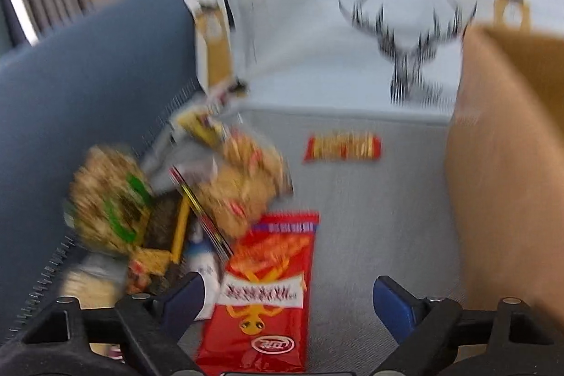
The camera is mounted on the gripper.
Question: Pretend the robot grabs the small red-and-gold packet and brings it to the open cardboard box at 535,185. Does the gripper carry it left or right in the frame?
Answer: Right.

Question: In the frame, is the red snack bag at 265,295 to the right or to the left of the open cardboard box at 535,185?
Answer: Left.

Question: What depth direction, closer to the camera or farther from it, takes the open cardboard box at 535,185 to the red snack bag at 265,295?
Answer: Farther.

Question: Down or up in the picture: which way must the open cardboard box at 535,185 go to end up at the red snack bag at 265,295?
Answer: Down.

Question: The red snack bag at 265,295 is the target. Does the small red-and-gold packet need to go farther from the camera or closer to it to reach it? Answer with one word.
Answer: Closer.

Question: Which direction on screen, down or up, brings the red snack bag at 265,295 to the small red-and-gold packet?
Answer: Up.

